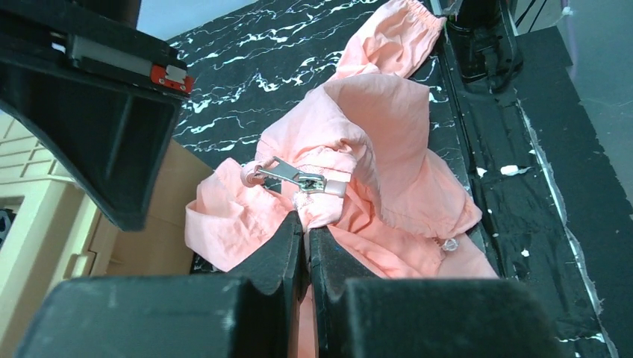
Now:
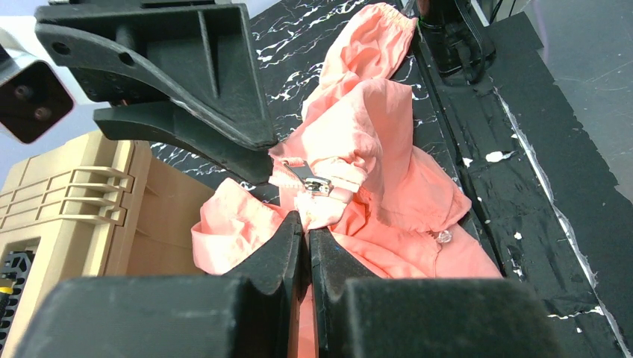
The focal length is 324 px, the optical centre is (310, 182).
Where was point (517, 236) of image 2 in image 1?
[525, 253]
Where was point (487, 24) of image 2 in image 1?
[516, 34]
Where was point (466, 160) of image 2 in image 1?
[480, 170]
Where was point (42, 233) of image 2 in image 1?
[26, 193]
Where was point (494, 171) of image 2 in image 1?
[508, 185]
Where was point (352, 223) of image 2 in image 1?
[356, 220]
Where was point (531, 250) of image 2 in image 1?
[537, 269]
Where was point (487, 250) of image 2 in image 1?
[492, 263]
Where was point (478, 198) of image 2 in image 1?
[489, 210]
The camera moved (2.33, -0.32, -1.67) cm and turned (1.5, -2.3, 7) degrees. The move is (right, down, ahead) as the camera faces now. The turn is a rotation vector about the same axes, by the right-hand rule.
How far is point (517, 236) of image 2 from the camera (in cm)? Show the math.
Match in image 1: (525, 253)
Lens distortion: small
Corrected for the turn = (525, 253) rotated by (-1.5, 2.3, -7) degrees = (553, 236)
Disparity in x = 553 − 517 = 36 px
Pixels from centre = 553 − 310 = 243 px
Depth = (focal length × move right − pixels from centre × move ahead) / disparity = (324 × 2.33 − 243 × (-1.67)) / 36 = (754.92 − (-405.81)) / 36 = 1160.73 / 36 = 32.2 cm
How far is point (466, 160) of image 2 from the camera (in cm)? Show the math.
Match in image 1: (480, 170)
Lens distortion: small
Corrected for the turn = (480, 170) rotated by (-1.5, 2.3, -7) degrees = (494, 156)
Disparity in x = 494 − 466 = 28 px
Pixels from centre = 494 − 310 = 184 px
Depth = (focal length × move right − pixels from centre × move ahead) / disparity = (324 × 2.33 − 184 × (-1.67)) / 28 = (754.92 − (-307.28)) / 28 = 1062.2 / 28 = 37.9 cm
